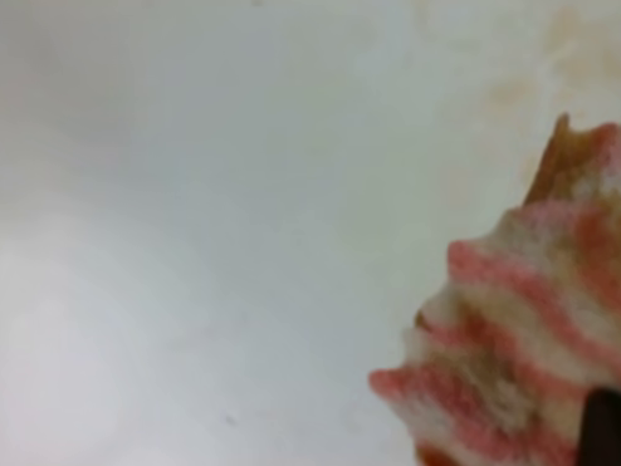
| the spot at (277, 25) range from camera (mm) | 270 |
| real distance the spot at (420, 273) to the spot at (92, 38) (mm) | 150 |
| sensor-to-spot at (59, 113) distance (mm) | 298 |
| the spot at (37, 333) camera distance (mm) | 310 |
